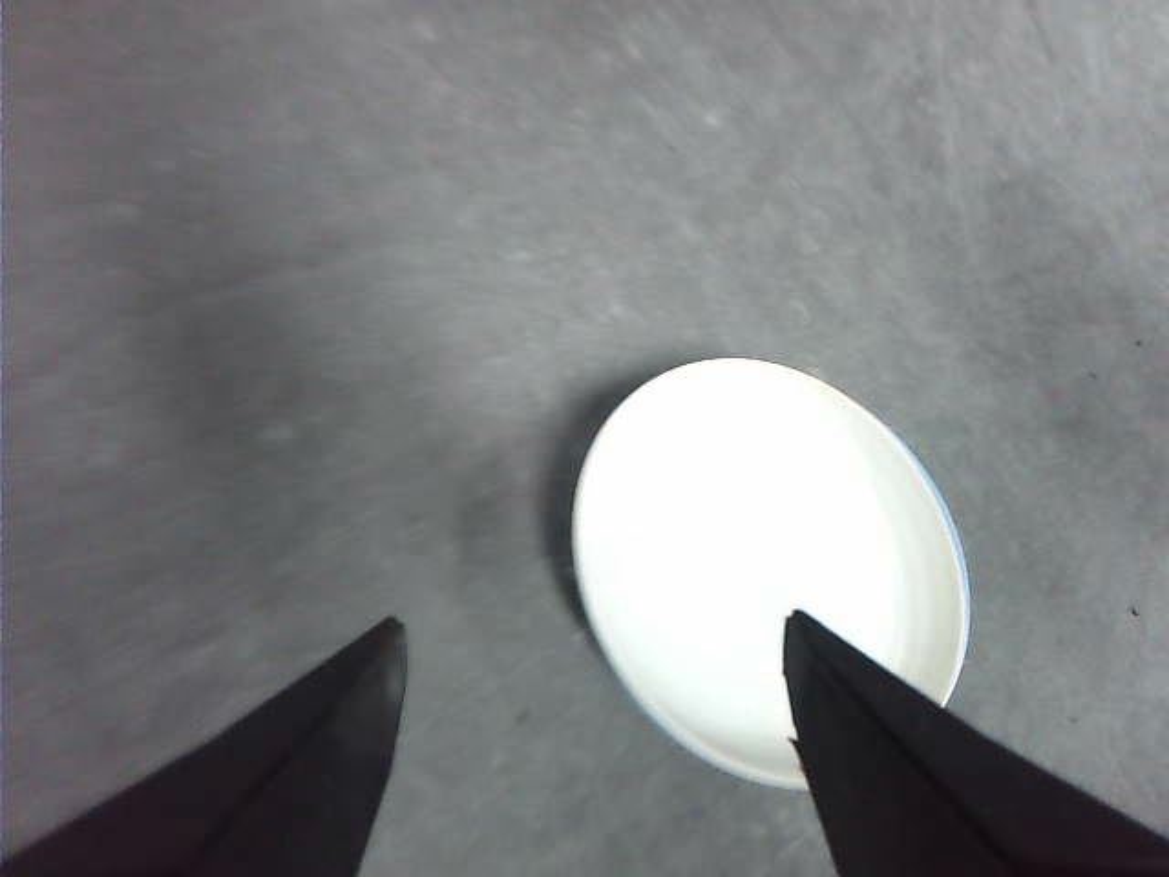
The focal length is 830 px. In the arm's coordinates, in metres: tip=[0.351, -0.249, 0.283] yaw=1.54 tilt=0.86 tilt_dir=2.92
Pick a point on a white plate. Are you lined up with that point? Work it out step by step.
White plate: at (768, 550)
Going straight down, the gripper lands at: (469, 789)
Gap right in the image ≈ 0.143 m
Gap up in the image ≈ 0.112 m
Image right, in the arm's axes = (cos(yaw), sin(yaw)) = (cos(1.54), sin(1.54)) = (0.031, 1.000)
Image up, in the arm's axes = (-sin(yaw), cos(yaw)) = (-1.000, 0.031)
Move = gap right · image right + gap up · image up = 0.143 · (0.031, 1.000) + 0.112 · (-1.000, 0.031) = (-0.108, 0.146) m
New position = tip + move = (0.351, -0.249) + (-0.108, 0.146) = (0.243, -0.103) m
Length of the move = √((-0.108)² + 0.146²) = 0.182 m
Lined up (within 0.02 m)? 0.182 ≥ 0.02, so no
